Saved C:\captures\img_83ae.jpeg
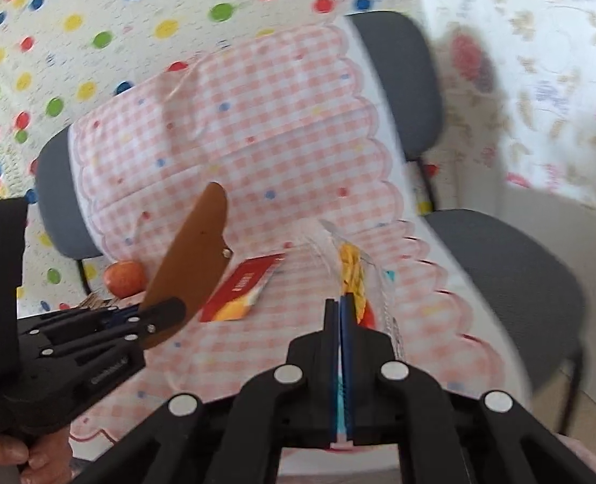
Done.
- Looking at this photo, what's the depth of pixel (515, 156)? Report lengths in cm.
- 55.0 cm
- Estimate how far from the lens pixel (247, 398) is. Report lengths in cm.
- 6.7 cm
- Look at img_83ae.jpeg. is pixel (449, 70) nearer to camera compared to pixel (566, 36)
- Nope
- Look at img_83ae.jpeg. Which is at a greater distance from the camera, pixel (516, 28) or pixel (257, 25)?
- Pixel (257, 25)
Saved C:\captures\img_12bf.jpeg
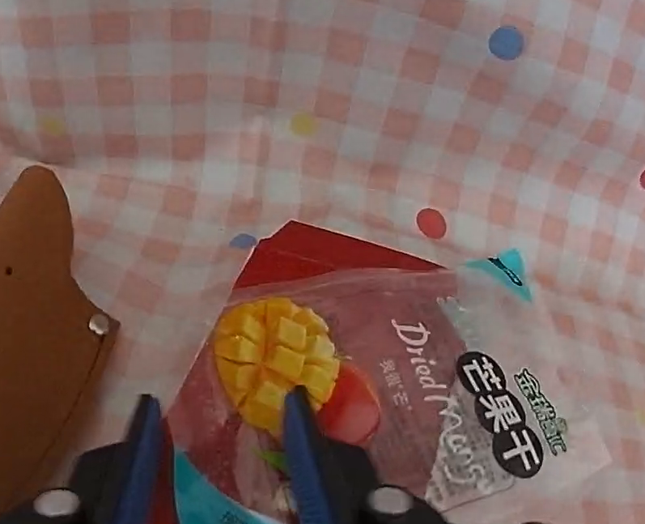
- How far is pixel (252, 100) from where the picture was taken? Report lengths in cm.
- 19.9 cm
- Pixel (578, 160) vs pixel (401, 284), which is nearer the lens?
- Pixel (401, 284)
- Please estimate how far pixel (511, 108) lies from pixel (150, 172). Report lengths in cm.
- 16.1 cm
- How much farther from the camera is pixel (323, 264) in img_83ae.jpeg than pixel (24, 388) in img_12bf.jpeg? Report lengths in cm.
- 34.2 cm
